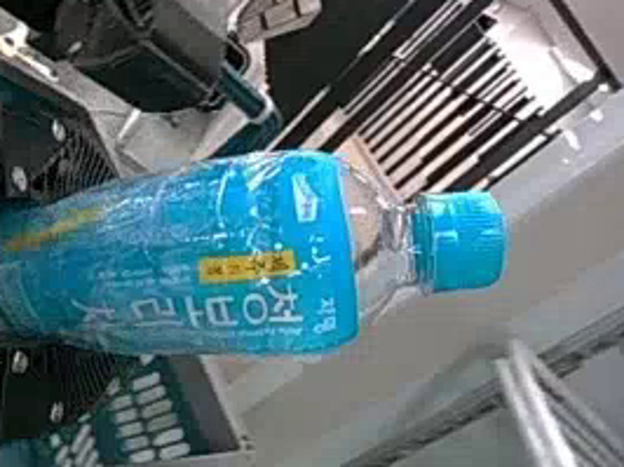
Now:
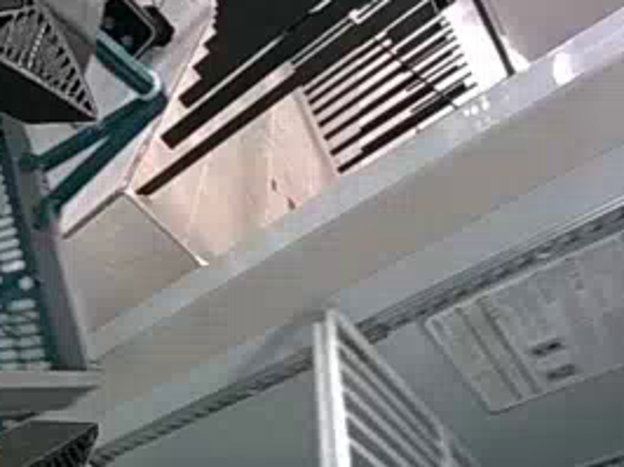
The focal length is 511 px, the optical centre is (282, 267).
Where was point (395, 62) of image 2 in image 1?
[446, 89]
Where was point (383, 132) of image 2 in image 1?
[445, 160]
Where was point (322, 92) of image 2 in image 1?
[376, 131]
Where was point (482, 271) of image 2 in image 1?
out of view
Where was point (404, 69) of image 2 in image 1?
[457, 94]
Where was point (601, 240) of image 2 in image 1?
out of view
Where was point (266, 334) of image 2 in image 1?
[424, 380]
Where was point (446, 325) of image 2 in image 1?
out of view
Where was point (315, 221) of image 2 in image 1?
hidden
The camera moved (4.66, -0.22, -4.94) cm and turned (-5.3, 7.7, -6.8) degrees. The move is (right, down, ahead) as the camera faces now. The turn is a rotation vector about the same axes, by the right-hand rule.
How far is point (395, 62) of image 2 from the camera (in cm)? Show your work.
In image 1: (446, 89)
Lens distortion: small
Without the rotation = (446, 89) rotated by (5.3, -7.7, 6.8) degrees = (400, 59)
Shift in x = 400 - 395 = 5 px, too small to triangulate
Estimated depth: about 447.0 cm
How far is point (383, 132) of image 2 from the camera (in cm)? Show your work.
In image 1: (445, 160)
Lens distortion: small
Without the rotation = (445, 160) rotated by (5.3, -7.7, 6.8) degrees = (389, 130)
Shift in x = 389 - 383 = 6 px, too small to triangulate
Estimated depth: about 400.2 cm
